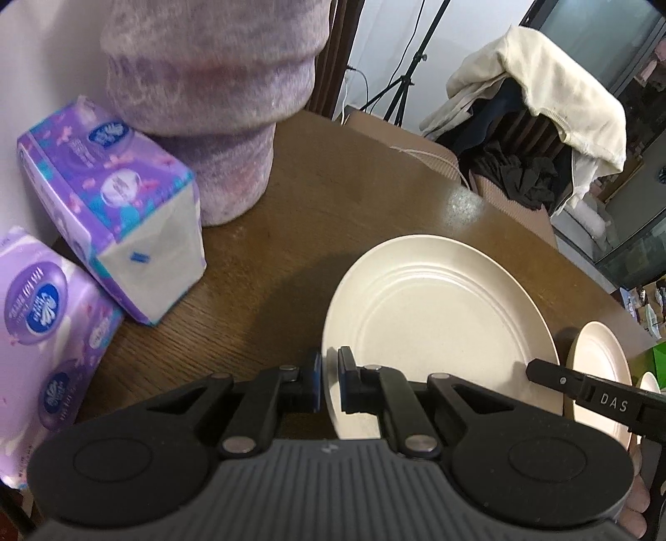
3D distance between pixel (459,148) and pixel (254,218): 93 cm
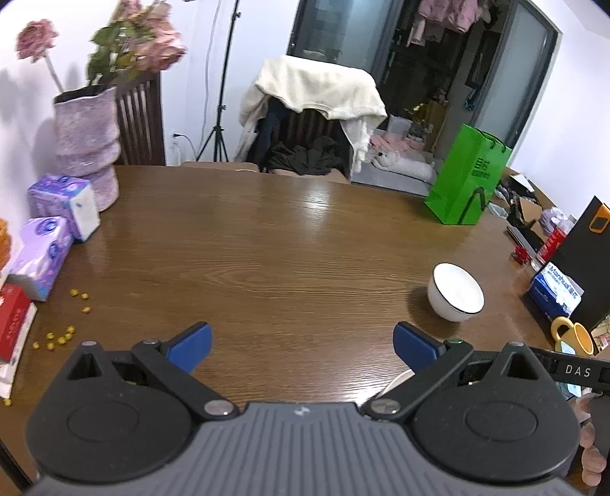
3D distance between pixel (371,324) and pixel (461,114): 383 cm
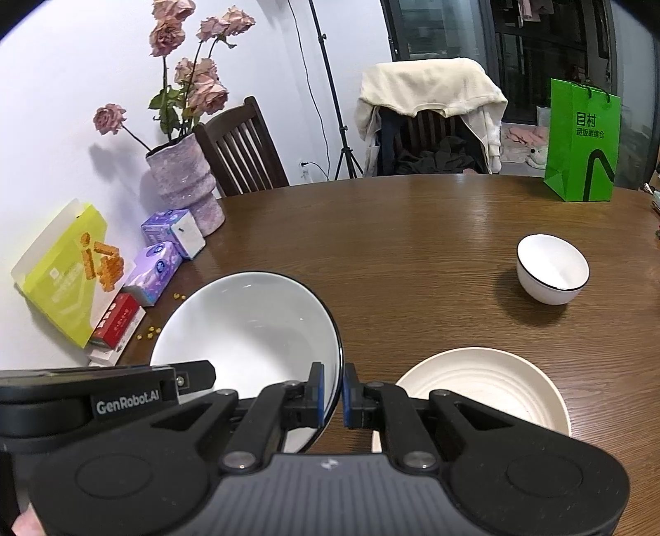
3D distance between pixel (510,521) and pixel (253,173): 121 cm
